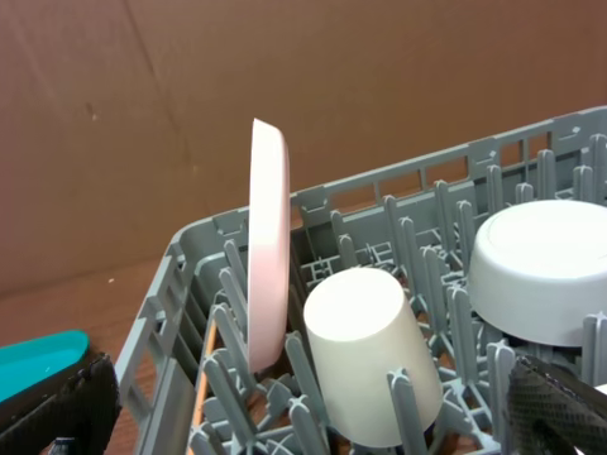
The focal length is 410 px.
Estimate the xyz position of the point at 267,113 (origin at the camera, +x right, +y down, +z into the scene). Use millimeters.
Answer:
(-49, -157, 565)

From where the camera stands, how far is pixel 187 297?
39.4 centimetres

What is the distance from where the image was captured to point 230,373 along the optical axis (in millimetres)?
345

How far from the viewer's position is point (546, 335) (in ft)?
0.801

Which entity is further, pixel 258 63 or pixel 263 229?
pixel 258 63

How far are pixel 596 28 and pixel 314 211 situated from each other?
1.495 feet

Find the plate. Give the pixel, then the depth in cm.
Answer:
[269,240], 22.7 cm

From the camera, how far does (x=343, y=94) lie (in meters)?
0.556

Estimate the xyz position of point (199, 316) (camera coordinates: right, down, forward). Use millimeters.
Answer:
(-103, 88, 408)

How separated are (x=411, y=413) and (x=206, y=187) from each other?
47.3cm

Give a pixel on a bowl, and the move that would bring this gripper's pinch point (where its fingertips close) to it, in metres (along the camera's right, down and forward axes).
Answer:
(562, 272), offset (0.149, -0.008, 0.139)

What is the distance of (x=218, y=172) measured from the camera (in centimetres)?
60.0

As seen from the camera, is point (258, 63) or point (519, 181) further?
point (258, 63)

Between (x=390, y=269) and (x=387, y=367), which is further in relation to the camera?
(x=390, y=269)

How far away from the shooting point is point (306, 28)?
20.41 inches

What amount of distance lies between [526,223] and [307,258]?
24.3 cm

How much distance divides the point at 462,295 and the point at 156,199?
49.4 centimetres

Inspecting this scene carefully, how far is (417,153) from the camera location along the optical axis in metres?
0.596

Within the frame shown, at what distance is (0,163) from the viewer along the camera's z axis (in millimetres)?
584

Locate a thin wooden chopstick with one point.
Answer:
(204, 379)
